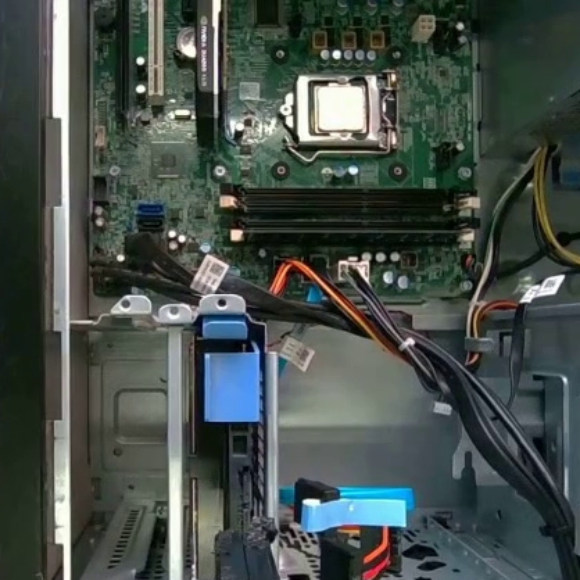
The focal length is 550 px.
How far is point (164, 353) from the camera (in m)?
0.359
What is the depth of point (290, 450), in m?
0.365
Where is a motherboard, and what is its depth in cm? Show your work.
Location: (269, 131)
Edge pixels: (93, 150), (473, 150)
Size in the image = 473 - 93 = 380 px
True size ≈ 24.3 cm
Depth = focal length × true size / size in the image = 550 × 24.3 / 380 = 35.2 cm
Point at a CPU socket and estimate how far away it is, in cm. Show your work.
Location: (340, 114)
Edge pixels: (285, 119), (396, 115)
Size in the image = √((396 - 285)² + (119 - 115)²) = 111 px
True size ≈ 7.1 cm
Depth = focal length × true size / size in the image = 550 × 7.1 / 111 = 35.2 cm
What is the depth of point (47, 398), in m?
0.192
